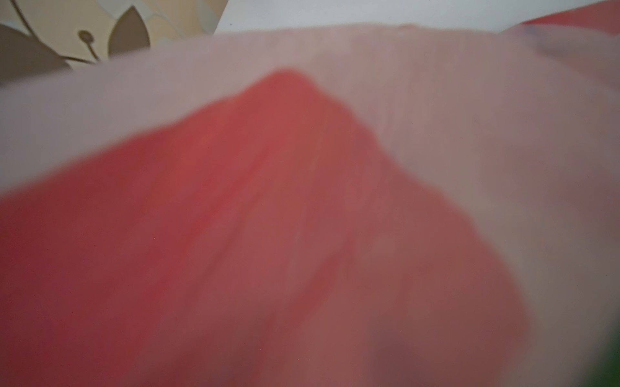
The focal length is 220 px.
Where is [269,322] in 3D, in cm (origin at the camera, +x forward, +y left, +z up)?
(11.2, 2.4, -6.5)

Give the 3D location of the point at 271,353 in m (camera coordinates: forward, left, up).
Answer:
(0.105, 0.022, -0.075)

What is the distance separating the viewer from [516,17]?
0.605 feet

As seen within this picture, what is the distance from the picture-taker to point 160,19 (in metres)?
0.416

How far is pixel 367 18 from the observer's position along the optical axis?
260mm

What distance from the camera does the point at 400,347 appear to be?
0.106 m

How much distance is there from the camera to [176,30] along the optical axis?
0.440 metres

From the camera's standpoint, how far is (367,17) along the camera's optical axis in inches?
10.26

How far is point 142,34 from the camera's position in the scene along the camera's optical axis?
0.400 metres

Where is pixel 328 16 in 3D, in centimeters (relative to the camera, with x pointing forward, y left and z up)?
(29.3, -1.6, 21.8)

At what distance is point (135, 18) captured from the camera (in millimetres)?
387

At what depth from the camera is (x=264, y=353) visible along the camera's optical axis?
4.13 inches
